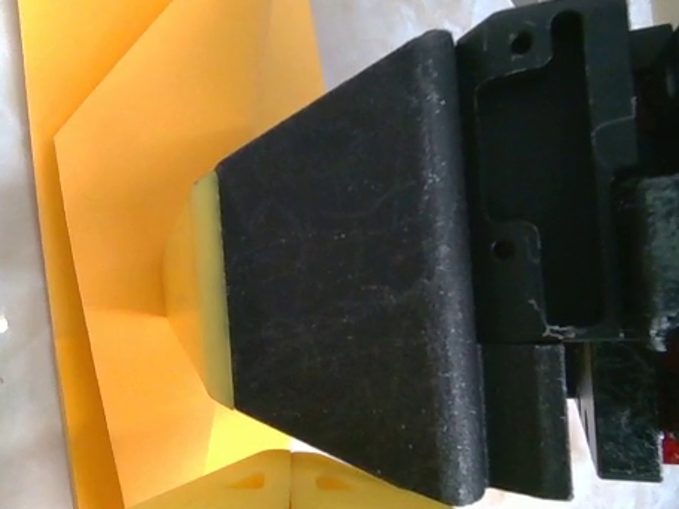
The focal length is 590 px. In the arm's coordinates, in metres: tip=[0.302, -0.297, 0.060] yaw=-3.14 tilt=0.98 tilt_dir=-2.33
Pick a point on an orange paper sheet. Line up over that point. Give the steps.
Orange paper sheet: at (170, 49)
Where the gripper would land: (141, 455)
Error right in the image ~ 0.000 m
Error up in the image ~ 0.094 m
Image right, in the arm's axes = (cos(yaw), sin(yaw)) = (cos(-3.14), sin(-3.14)) = (-1.000, -0.002)
Image up, in the arm's axes = (-sin(yaw), cos(yaw)) = (0.002, -1.000)
Move = error right * image right + error up * image up = 0.000 * (-1.000, -0.002) + 0.094 * (0.002, -1.000) = (0.000, -0.094) m
New position = tip + move = (0.302, -0.297) + (0.000, -0.094) = (0.302, -0.391) m
Length of the move = sqrt(0.000**2 + (-0.094)**2) = 0.094 m
Already lined up (within 0.02 m)? 0.094 >= 0.02, so no
